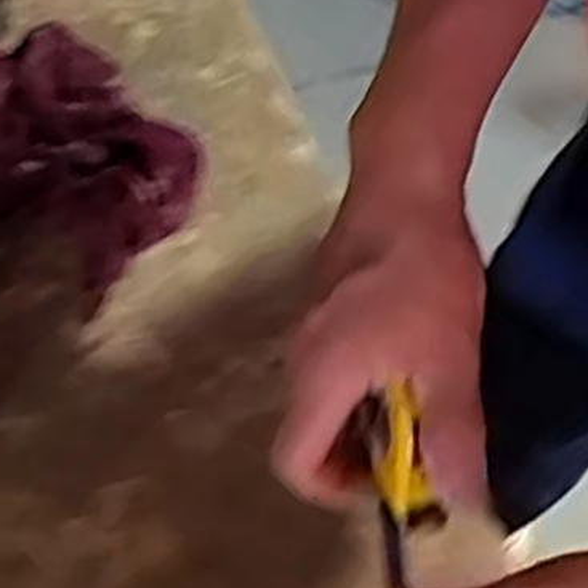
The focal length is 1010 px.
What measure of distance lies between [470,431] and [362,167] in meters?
0.12

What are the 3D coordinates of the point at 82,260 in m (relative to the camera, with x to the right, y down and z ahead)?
(-0.148, -0.024, 0.705)

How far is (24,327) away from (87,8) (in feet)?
1.11

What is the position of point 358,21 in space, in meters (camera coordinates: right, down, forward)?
(0.150, -0.633, 2.298)

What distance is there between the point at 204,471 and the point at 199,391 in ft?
0.18

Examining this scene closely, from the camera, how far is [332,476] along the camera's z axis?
0.45m

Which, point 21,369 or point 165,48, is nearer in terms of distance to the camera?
point 21,369

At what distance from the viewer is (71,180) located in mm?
710

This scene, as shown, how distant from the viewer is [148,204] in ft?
2.31

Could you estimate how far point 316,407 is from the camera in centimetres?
42.6

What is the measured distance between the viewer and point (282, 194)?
76.5 centimetres

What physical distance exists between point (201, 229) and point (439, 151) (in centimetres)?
34.6

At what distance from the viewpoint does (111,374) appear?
674 mm

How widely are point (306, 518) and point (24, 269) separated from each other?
0.839ft

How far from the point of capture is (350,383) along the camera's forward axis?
1.385 feet

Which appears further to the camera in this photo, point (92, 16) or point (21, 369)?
point (92, 16)

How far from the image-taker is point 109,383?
671 millimetres

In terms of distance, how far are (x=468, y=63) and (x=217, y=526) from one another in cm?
32.6

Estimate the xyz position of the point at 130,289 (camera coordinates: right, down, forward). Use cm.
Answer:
(-11.4, -0.4, 70.1)

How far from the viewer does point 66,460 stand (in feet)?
2.09
